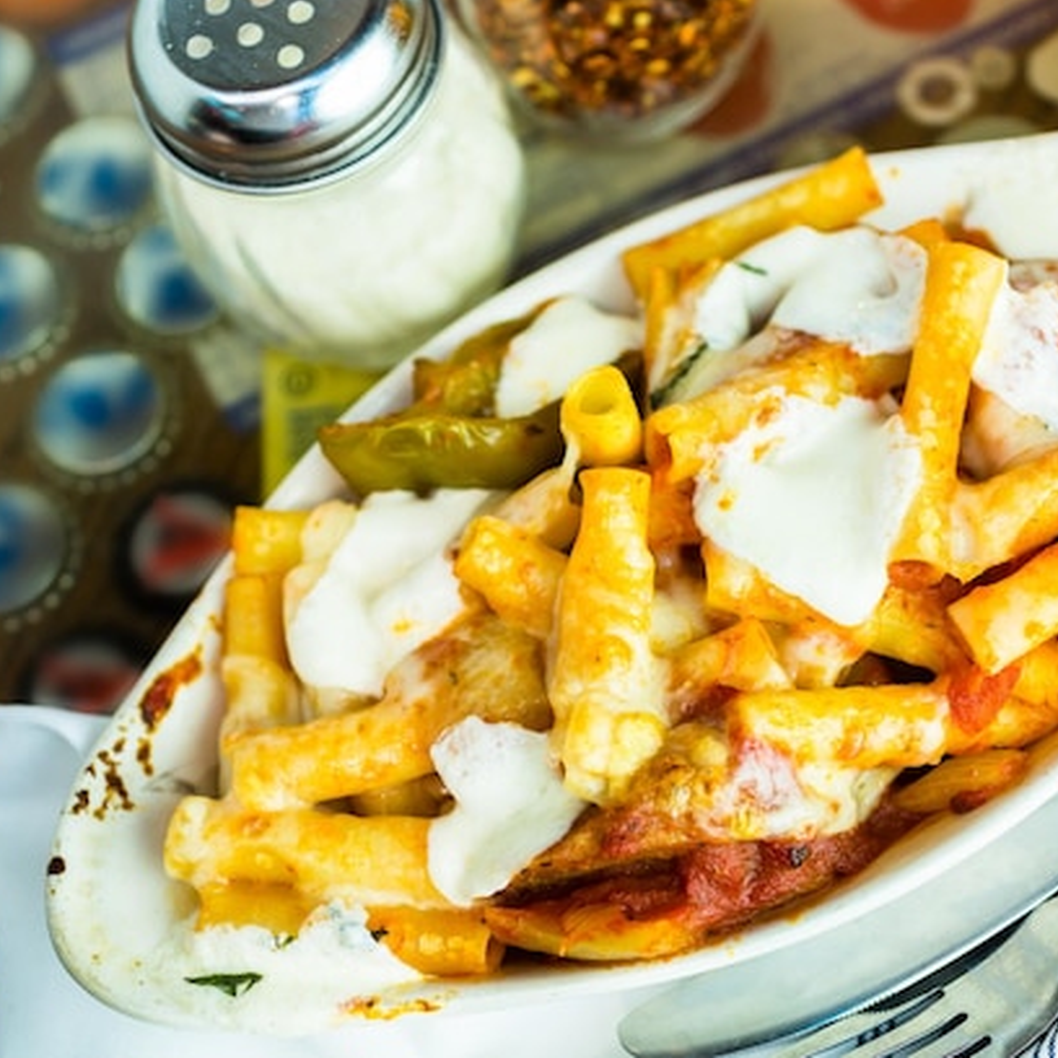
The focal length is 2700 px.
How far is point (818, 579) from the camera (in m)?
0.480
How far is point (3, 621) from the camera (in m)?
0.616
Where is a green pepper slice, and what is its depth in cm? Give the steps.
Pixel: (444, 449)
Opposite edges: (325, 455), (564, 444)
Apparent span = sqrt((564 - 325)**2 + (455 - 444)**2) = 239 px
Actual span ~ 4.6 cm
Depth = focal length * actual span / apparent span = 2700 * 4.6 / 239 = 52.0 cm
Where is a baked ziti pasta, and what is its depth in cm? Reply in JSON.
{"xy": [717, 582], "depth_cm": 48.4}
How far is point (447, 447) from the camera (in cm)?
51.7
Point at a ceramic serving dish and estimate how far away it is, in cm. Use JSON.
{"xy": [1012, 190], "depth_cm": 53.0}
